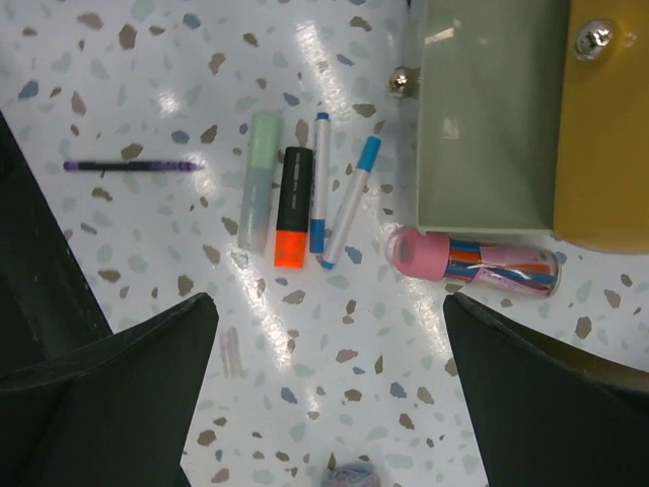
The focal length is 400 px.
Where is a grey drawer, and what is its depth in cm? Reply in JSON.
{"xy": [487, 112], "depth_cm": 33.3}
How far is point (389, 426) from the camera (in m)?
0.379
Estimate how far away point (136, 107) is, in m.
0.350
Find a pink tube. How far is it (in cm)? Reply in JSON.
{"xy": [476, 258], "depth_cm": 32.6}
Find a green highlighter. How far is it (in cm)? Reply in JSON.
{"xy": [261, 182], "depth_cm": 35.0}
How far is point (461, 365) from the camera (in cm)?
13.0
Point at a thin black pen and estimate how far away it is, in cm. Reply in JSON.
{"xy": [131, 164], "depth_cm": 35.0}
